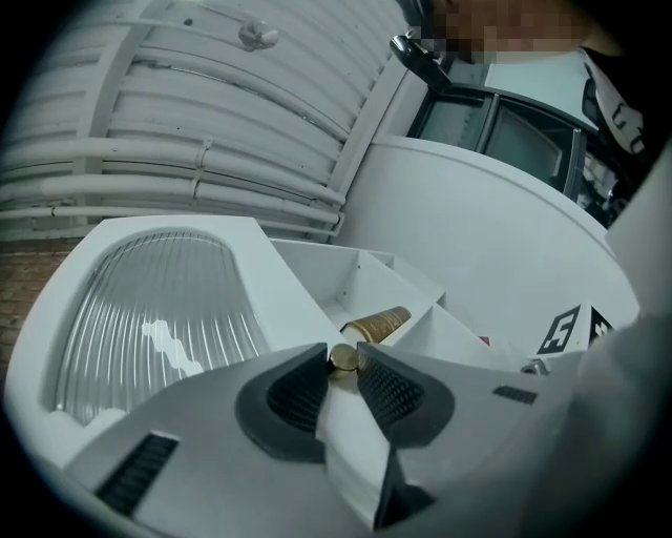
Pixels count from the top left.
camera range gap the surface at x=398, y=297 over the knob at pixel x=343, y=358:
39 cm
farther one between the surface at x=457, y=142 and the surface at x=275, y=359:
The surface at x=457, y=142
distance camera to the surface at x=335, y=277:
58 cm
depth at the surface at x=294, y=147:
108 cm
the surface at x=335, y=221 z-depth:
124 cm
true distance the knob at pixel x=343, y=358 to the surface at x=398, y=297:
43 cm
